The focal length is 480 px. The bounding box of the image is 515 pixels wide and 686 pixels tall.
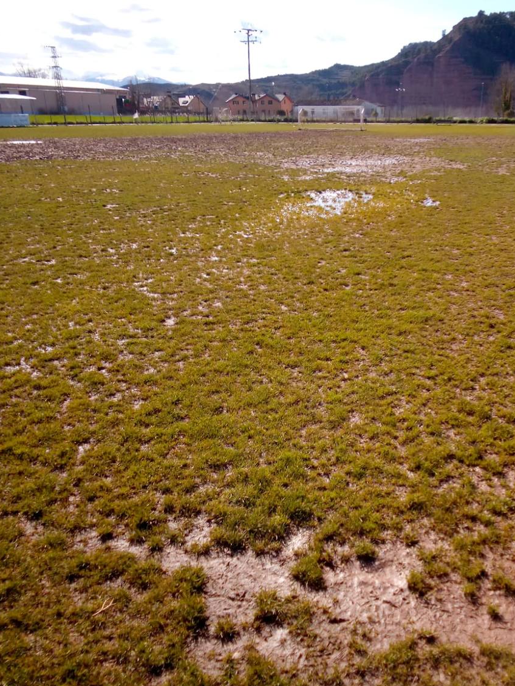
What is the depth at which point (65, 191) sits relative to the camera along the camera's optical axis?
18.9m

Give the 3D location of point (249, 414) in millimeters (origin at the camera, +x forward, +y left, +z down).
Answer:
(5761, 87, 859)

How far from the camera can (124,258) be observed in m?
11.6

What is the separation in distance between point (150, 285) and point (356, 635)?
790 cm

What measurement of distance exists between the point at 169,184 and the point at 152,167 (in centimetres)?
552

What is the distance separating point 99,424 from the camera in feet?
18.7

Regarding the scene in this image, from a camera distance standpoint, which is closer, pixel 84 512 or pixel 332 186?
pixel 84 512

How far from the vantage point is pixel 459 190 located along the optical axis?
18791 millimetres

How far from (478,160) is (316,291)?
894 inches

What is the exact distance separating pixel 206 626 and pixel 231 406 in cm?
274

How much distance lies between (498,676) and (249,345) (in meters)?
5.18

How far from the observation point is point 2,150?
32936 mm

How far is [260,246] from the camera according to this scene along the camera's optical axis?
12549 mm

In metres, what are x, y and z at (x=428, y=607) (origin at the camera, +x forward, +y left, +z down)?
(3.54, -1.28, 1.98)

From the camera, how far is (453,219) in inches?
575

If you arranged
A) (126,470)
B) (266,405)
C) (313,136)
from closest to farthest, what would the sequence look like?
1. (126,470)
2. (266,405)
3. (313,136)

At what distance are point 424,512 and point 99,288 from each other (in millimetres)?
7728

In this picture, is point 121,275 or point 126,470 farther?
point 121,275

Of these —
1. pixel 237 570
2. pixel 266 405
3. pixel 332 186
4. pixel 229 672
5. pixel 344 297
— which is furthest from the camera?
pixel 332 186

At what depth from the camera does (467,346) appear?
7202mm

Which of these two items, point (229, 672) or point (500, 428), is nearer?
point (229, 672)

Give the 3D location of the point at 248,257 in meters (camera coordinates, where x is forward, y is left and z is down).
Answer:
(11.75, 0.22, -2.09)

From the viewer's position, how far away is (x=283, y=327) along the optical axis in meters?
8.06
